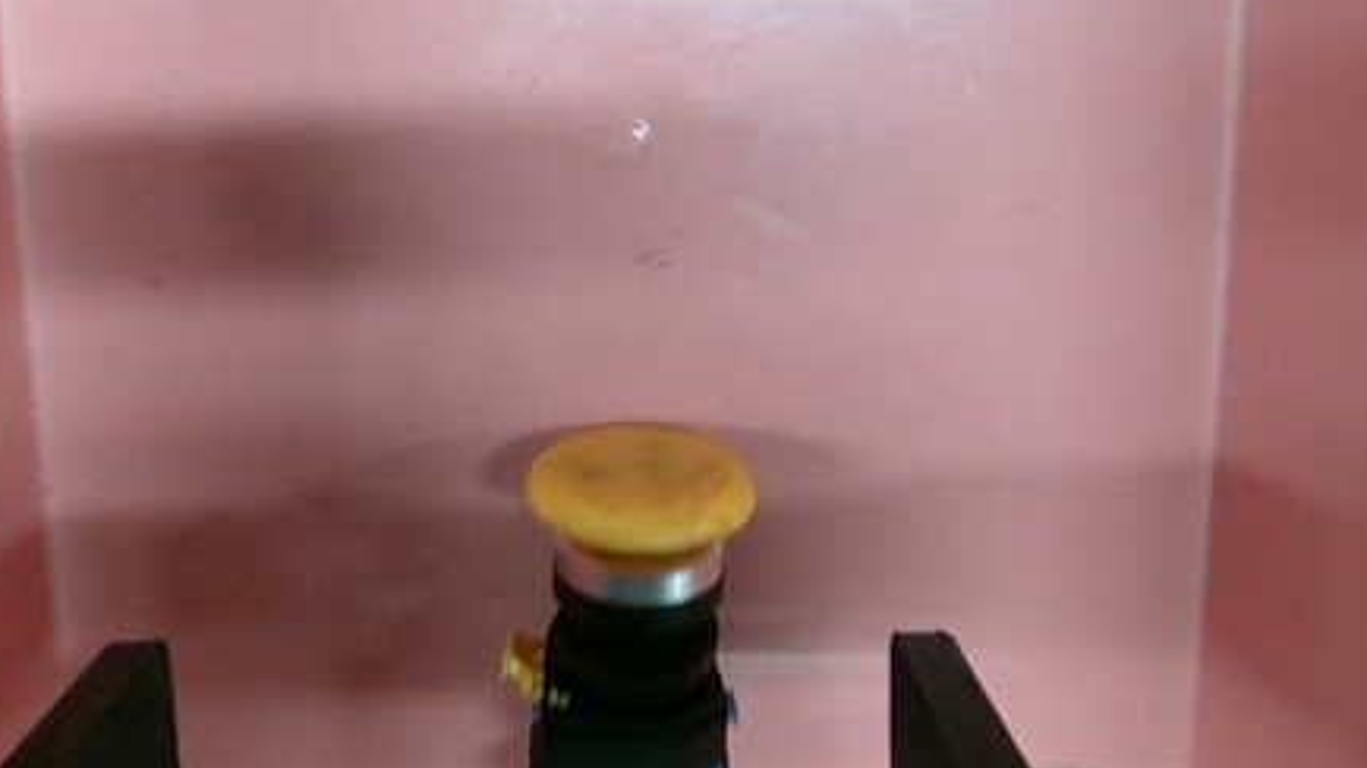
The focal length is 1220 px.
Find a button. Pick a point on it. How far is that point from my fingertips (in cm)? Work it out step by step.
Where the fingertips would meet: at (534, 668), depth ~ 16.4 cm
Button: at (637, 675), depth ~ 20.3 cm
Ahead = object depth - fingertip depth = 20.3 - 16.4 = 3.9 cm
Right of the fingertips ~ 1.5 cm
Down from the fingertips ~ 1.5 cm
Straight-line distance = sqrt(ahead**2 + right**2 + down**2) = sqrt(3.9**2 + 1.5**2 + 1.5**2) = 4.4 cm
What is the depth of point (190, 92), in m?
0.211
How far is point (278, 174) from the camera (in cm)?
21.4
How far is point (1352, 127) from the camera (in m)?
0.184
